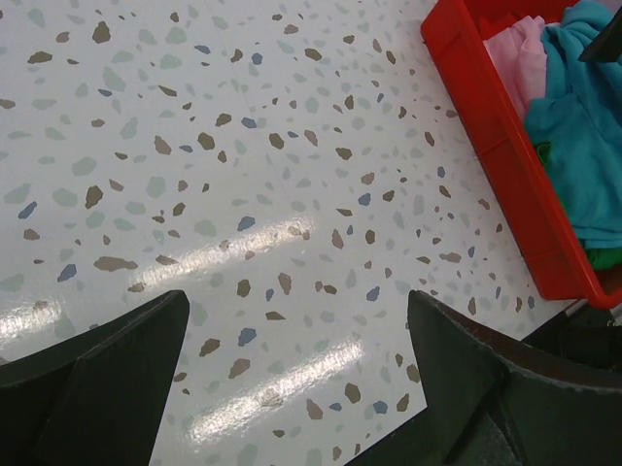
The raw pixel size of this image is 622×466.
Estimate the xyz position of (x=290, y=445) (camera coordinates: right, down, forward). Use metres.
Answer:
(-0.023, 0.177, 0.318)

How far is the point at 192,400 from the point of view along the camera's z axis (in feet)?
0.983

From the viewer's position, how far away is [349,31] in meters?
0.473

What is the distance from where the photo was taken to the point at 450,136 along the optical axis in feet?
1.611

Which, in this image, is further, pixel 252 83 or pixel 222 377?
pixel 252 83

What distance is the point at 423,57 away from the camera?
51.3cm

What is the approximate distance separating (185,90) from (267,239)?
16.7 centimetres

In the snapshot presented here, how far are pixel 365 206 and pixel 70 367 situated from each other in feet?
1.169

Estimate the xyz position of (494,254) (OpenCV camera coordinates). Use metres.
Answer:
(0.218, 0.023, 0.465)

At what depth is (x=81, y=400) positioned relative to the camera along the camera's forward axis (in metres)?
0.079

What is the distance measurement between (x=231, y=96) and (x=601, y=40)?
1.130ft

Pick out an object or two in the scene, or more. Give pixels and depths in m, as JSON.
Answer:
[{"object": "teal shirt", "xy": [593, 126], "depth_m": 0.430}, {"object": "pink shirt", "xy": [520, 68], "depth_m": 0.435}, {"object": "bin", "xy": [486, 126], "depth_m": 0.468}]

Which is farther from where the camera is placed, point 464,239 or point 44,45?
point 464,239

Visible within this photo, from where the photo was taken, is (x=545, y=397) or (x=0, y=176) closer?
(x=545, y=397)

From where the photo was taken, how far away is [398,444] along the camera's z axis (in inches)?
13.84

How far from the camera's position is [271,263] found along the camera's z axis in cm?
35.5

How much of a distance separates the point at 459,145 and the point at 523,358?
45.9cm

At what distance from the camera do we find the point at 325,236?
38.3 centimetres
